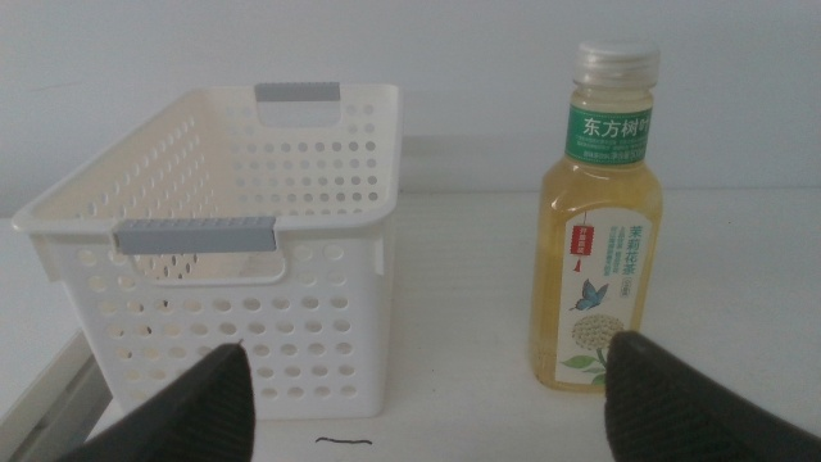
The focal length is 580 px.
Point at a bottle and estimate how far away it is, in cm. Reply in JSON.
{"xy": [599, 207], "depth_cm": 29.1}
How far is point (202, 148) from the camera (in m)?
0.492
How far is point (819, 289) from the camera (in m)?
0.458
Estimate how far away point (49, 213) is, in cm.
29.0
